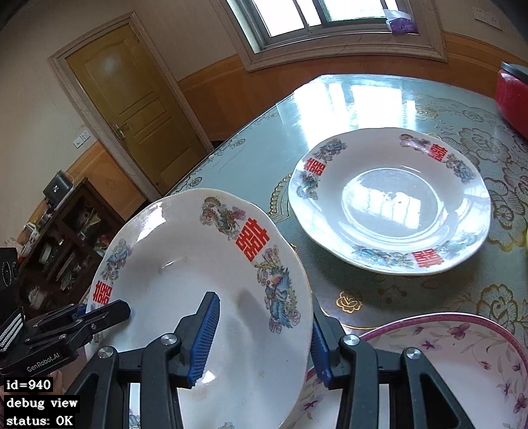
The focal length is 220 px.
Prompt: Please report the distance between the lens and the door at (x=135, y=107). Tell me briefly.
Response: The door at (x=135, y=107) sits 1.877 m from the camera.

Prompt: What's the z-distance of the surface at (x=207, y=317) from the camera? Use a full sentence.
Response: Seen from the camera, the surface at (x=207, y=317) lies at a depth of 0.094 m.

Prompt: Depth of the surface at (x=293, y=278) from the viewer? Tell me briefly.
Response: The depth of the surface at (x=293, y=278) is 0.101 m.

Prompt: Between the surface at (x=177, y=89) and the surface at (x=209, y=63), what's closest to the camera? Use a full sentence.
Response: Between the surface at (x=177, y=89) and the surface at (x=209, y=63), the lens is nearest to the surface at (x=209, y=63).

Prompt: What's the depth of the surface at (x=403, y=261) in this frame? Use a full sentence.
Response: In this image, the depth of the surface at (x=403, y=261) is roughly 0.125 m.

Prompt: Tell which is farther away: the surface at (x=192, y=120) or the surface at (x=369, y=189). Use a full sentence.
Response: Comparing the surface at (x=369, y=189) and the surface at (x=192, y=120), the more distant object is the surface at (x=192, y=120).

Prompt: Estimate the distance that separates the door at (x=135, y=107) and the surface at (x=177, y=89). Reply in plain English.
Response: Straight-line distance, the door at (x=135, y=107) to the surface at (x=177, y=89): 0.520 m.

